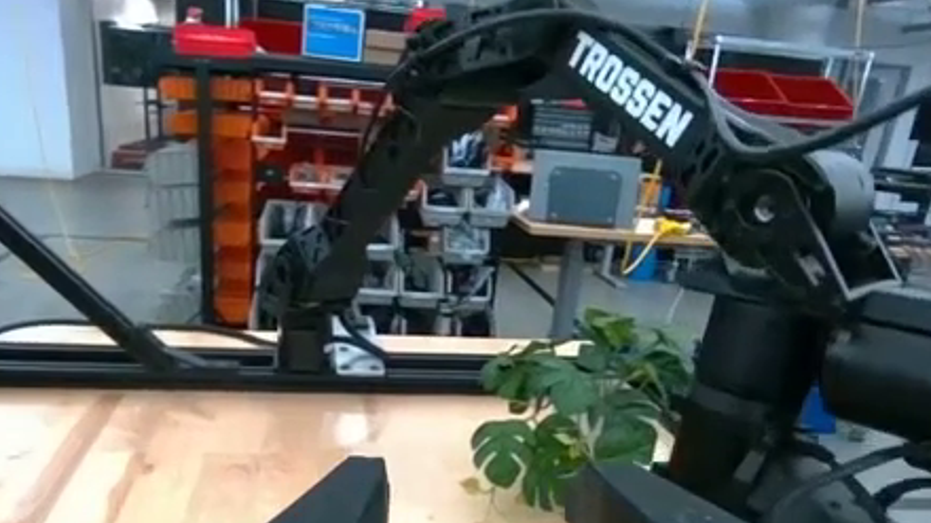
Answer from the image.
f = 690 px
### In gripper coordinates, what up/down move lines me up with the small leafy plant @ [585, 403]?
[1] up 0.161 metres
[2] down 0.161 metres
2

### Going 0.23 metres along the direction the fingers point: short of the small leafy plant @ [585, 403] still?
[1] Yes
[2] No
1

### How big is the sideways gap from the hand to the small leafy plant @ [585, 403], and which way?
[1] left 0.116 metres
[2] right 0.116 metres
2

